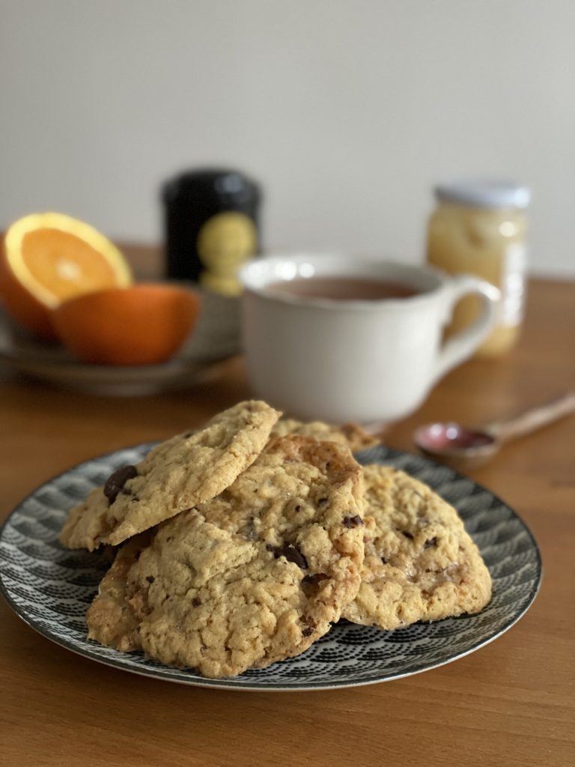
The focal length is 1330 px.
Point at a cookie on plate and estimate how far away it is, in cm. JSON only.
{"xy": [243, 568], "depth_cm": 49.2}
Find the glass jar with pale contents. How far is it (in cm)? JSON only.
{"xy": [484, 250], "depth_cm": 77.7}
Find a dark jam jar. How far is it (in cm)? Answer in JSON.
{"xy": [211, 227], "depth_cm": 83.4}
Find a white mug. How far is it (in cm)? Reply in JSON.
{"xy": [352, 336], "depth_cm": 66.2}
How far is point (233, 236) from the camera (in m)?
0.84
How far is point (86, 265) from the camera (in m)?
0.78
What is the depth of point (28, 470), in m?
0.64
